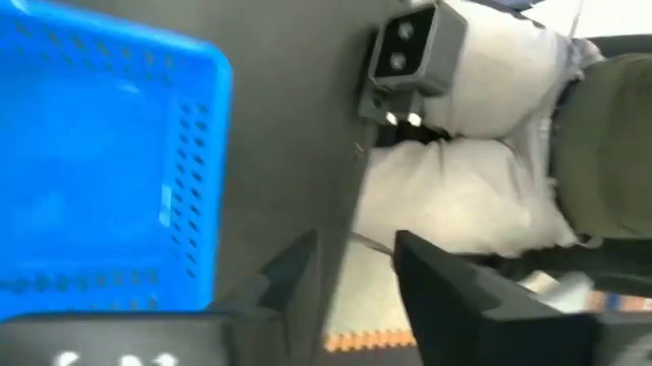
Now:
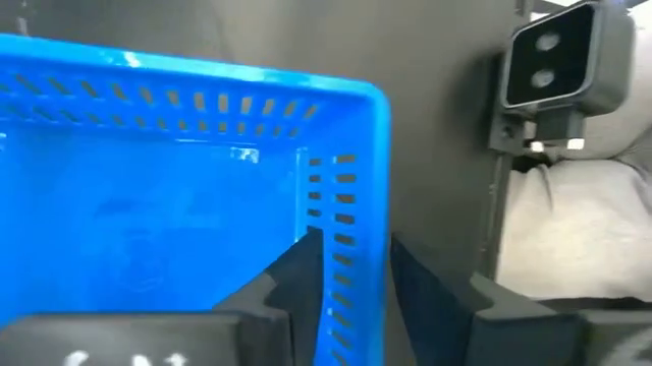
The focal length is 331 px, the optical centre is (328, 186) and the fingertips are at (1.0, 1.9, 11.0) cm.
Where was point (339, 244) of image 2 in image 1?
[194, 179]
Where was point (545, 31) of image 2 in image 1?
[405, 21]
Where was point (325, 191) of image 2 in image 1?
[187, 133]
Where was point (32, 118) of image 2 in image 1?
out of view
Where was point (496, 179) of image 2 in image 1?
[365, 144]
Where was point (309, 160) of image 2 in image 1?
[179, 102]
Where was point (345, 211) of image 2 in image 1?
[199, 154]
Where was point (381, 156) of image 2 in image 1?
[224, 111]
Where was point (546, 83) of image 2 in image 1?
[400, 65]
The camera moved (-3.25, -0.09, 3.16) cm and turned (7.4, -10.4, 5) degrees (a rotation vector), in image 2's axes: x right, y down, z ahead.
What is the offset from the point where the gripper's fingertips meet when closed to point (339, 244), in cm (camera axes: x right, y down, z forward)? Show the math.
Match in image 1: (194, 179)
Lens distortion: small
Corrected for the turn = (194, 179) rotated by (-7.4, 10.4, -5) degrees = (261, 230)
Shift in x = 261 - 339 = -78 px
Pixels from centre = 261 - 328 = -67 px
Depth = (focal length * move right - pixels from centre * move ahead) / shift = (331 * (-3.25) - (-67) * 3.16) / (-78) = (-1075.75 - (-211.72)) / (-78) = -864.03 / (-78) = 11.1 cm
Right of the camera = (x - centre x) * depth / focal length = (339 - 328) * 11.1 / 331 = 0.4 cm
Down from the camera = (y - centre y) * depth / focal length = (244 - 186) * 11.1 / 331 = 1.9 cm
Offset = (right, down, depth) - fingertips = (0.4, 1.9, 11.1) - (1.0, 1.9, 11.0) = (-0.6, 0.0, 0.1) cm
Would the fingertips close on that exact spot? yes
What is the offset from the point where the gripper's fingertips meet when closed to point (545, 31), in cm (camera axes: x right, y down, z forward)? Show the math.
Match in image 1: (405, 21)
Lens distortion: small
Corrected for the turn = (405, 21) rotated by (-7.4, 10.4, -5) degrees = (452, 55)
Shift in x = 452 - 545 = -93 px
Pixels from centre = 452 - 328 = 124 px
Depth = (focal length * move right - pixels from centre * move ahead) / shift = (331 * (-3.25) - 124 * 3.16) / (-93) = (-1075.75 - 391.84) / (-93) = -1467.59 / (-93) = 15.8 cm
Right of the camera ~ 10.5 cm
Down from the camera ~ -7.5 cm
Offset = (right, down, depth) - fingertips = (10.5, -7.5, 15.8) - (1.0, 1.9, 11.0) = (9.5, -9.4, 4.8) cm
Would the fingertips close on that exact spot? no
